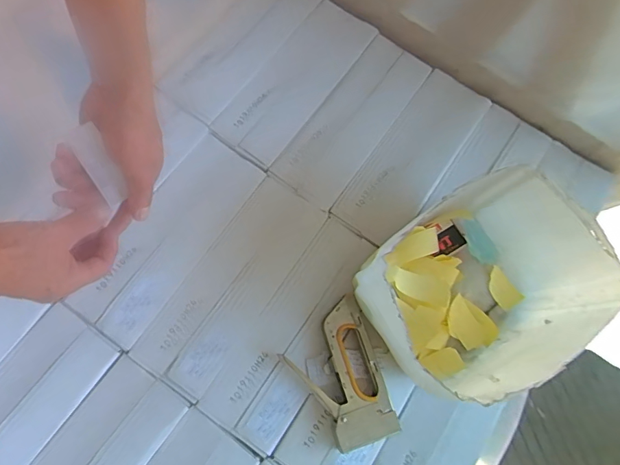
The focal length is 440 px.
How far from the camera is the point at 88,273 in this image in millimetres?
369

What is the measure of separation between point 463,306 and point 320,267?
198 mm

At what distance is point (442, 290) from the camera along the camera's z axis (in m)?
0.55

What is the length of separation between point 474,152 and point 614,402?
845mm

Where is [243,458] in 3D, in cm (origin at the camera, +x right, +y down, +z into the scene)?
(-8.4, 28.0, 53.7)

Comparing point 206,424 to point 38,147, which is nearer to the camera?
point 38,147

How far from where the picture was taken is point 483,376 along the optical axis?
516mm

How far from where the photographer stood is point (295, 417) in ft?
1.82

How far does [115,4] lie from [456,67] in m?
0.56

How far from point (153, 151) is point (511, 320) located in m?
0.52

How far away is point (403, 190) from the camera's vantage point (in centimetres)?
66.5

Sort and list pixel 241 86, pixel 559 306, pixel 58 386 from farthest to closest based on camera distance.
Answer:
1. pixel 241 86
2. pixel 559 306
3. pixel 58 386

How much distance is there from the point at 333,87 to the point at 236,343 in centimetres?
42.4

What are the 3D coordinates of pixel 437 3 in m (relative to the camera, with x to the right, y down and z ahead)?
(0.184, -0.335, 0.659)

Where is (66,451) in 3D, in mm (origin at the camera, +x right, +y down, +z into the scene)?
(-293, 263, 501)

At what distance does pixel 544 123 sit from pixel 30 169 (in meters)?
0.73

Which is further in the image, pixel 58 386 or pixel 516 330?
pixel 516 330

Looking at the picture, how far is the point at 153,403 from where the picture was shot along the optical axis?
534 mm

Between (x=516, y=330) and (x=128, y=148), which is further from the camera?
(x=516, y=330)

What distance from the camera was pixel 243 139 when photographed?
25.63 inches

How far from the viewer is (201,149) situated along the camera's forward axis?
641mm

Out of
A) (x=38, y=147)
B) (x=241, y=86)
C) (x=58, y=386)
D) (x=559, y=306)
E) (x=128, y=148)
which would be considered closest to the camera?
(x=128, y=148)

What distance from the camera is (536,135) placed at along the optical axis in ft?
2.37
